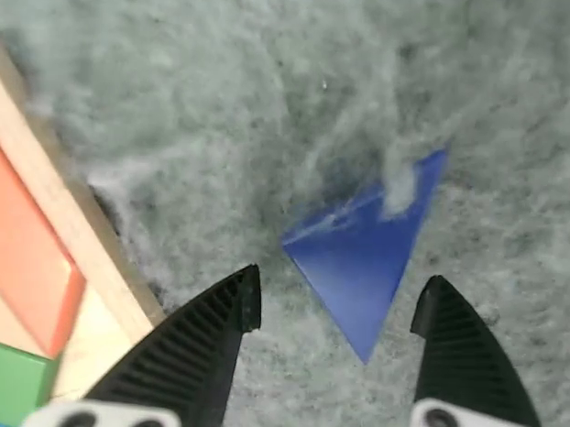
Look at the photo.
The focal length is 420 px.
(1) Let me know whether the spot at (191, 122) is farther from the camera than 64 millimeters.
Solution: yes
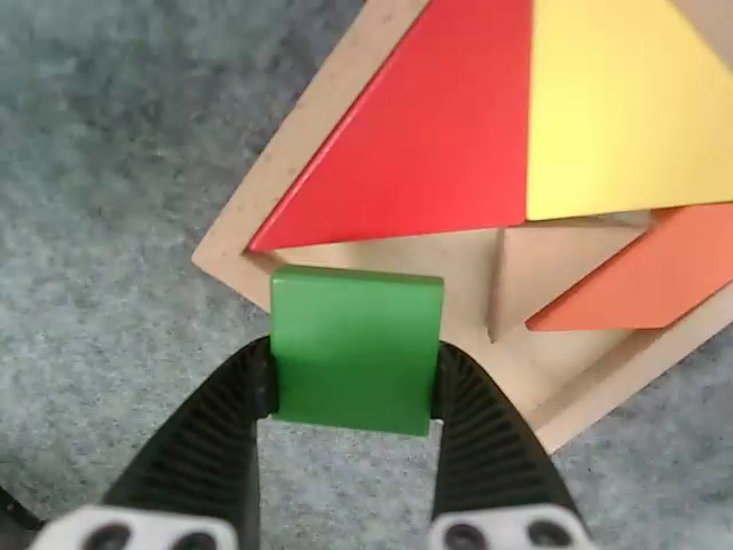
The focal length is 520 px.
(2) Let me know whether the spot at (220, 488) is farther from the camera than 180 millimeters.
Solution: no
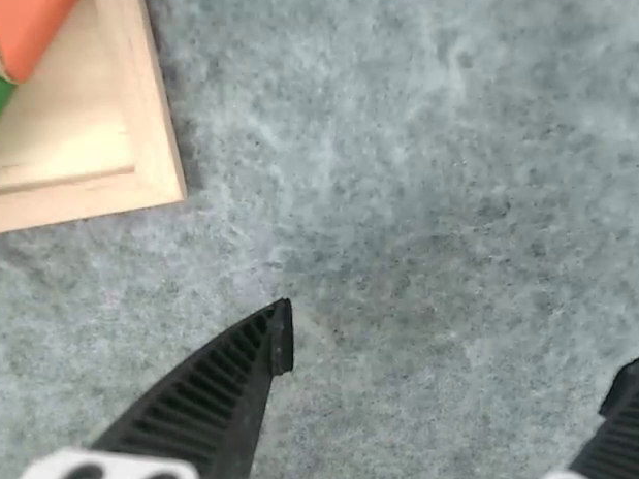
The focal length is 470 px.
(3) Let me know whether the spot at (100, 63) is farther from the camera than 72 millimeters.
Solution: yes
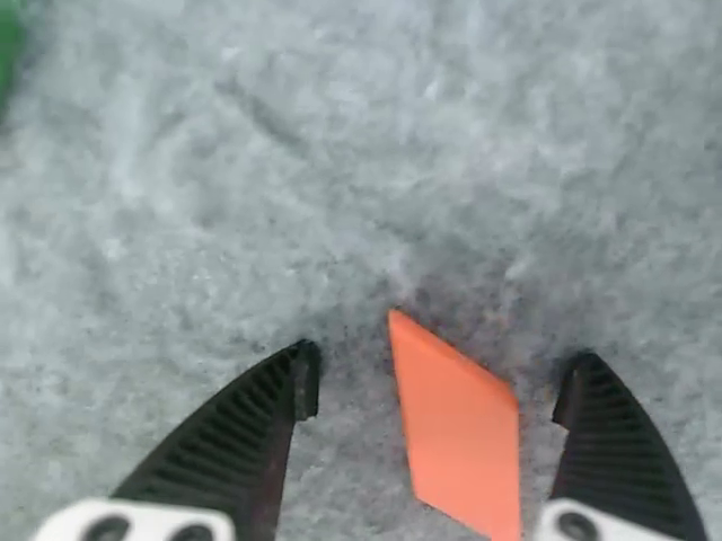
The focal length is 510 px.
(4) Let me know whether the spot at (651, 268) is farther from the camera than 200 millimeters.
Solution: no
